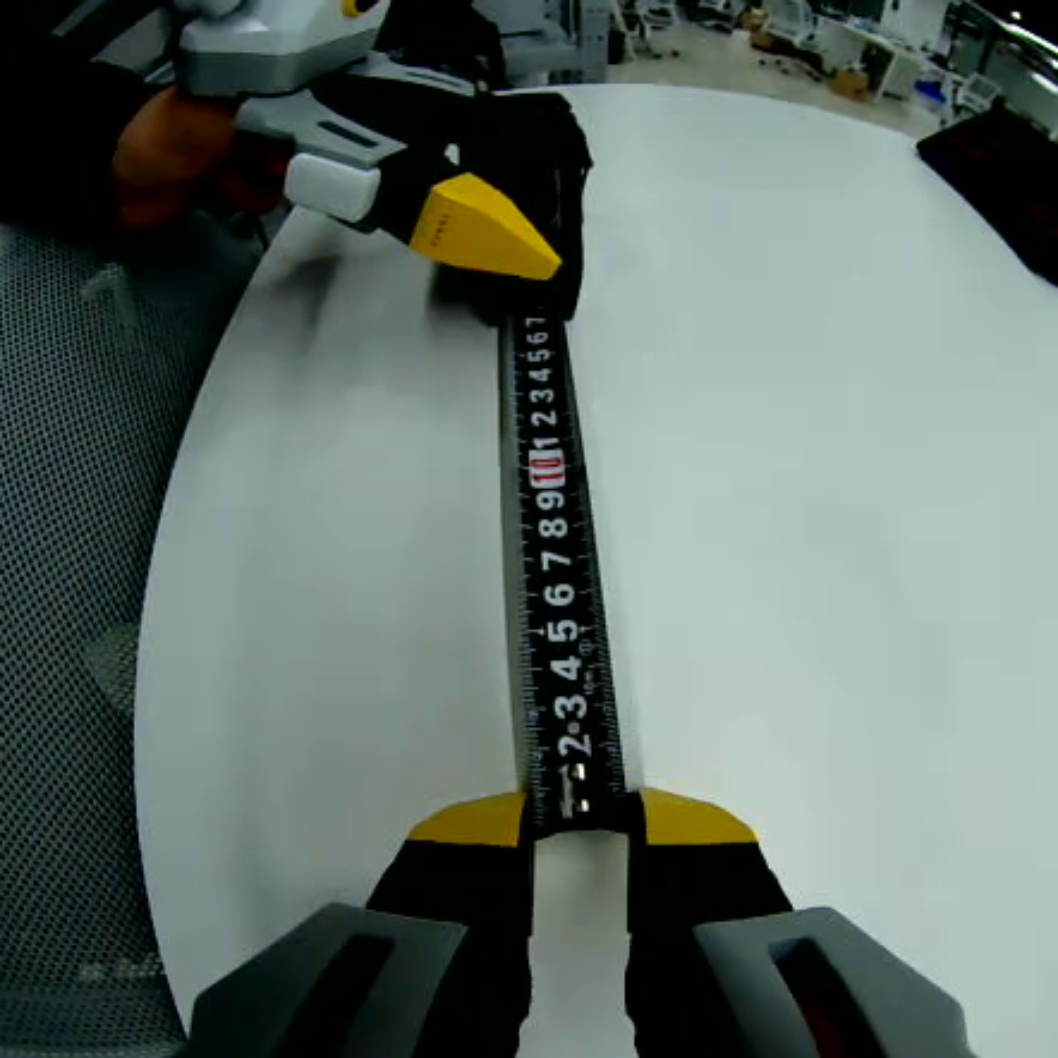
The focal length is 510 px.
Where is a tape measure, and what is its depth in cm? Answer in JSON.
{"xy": [563, 673], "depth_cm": 11.7}
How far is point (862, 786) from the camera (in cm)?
12.4
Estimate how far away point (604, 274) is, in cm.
20.7
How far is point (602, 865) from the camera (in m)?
0.118
